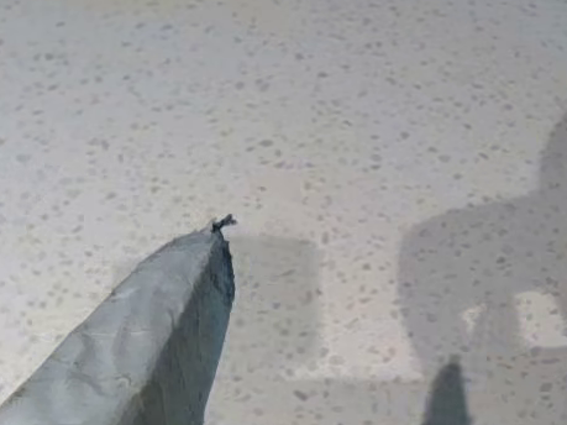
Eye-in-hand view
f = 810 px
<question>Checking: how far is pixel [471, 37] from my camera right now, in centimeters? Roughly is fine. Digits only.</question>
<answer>37</answer>
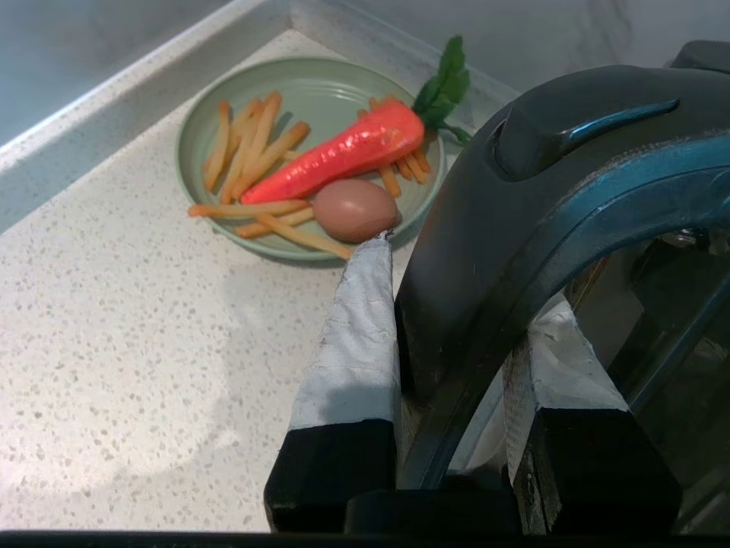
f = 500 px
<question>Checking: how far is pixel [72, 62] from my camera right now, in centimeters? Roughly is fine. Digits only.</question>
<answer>35</answer>
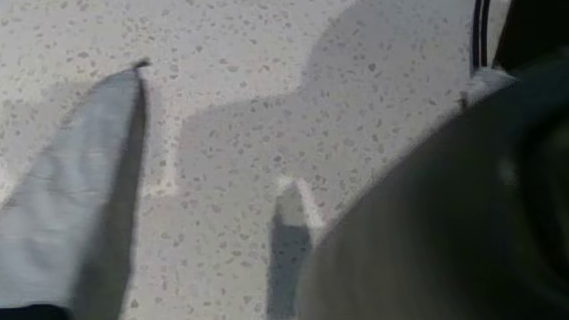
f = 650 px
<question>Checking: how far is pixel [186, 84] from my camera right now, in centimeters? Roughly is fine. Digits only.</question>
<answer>32</answer>
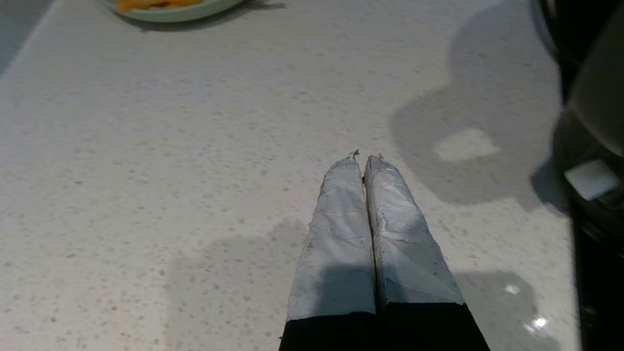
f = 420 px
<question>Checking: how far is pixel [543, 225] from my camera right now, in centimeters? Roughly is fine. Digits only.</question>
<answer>26</answer>
